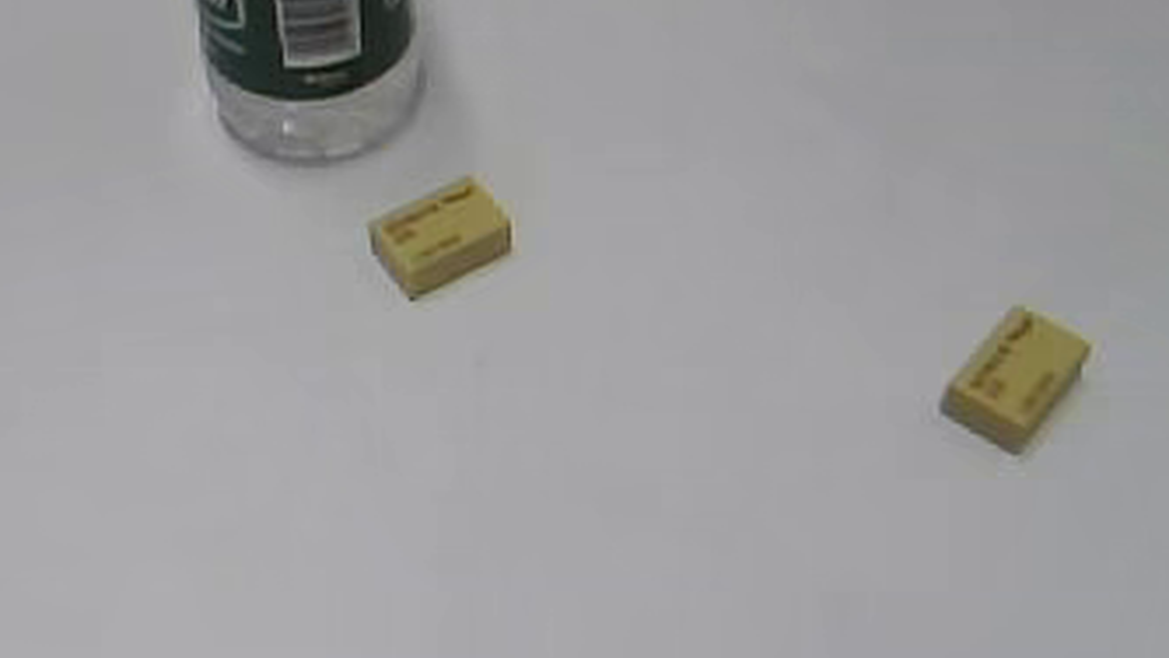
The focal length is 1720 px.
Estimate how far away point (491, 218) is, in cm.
44.3
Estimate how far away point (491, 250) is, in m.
0.447
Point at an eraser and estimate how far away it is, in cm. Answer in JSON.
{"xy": [432, 239], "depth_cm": 44.0}
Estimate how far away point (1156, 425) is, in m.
0.415
